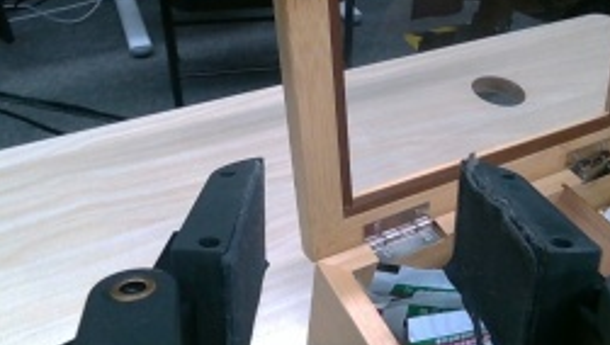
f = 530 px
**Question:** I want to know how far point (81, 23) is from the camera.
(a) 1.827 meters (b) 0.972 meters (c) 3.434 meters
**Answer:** a

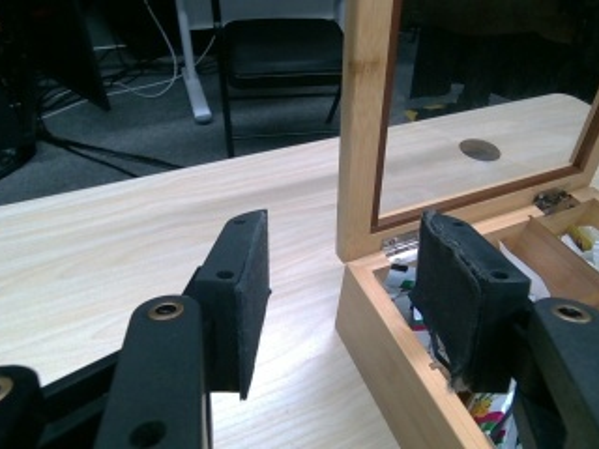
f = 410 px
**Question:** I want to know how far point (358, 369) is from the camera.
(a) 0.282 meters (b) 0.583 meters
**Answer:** a

